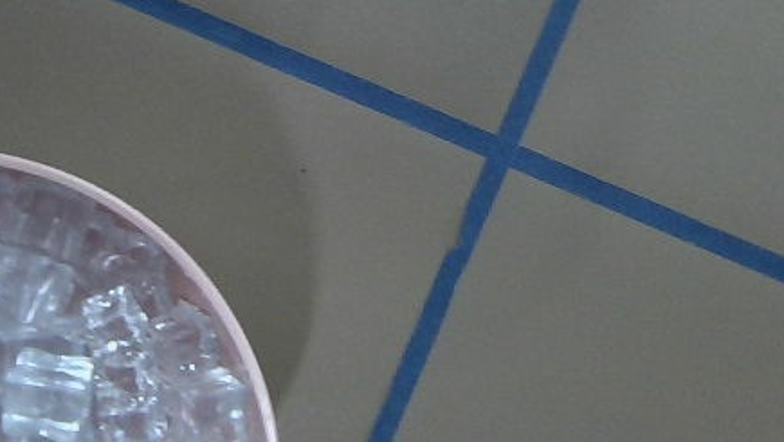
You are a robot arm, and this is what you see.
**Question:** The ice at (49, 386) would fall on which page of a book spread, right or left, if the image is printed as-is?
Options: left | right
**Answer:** left

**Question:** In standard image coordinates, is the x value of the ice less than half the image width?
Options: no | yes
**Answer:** yes

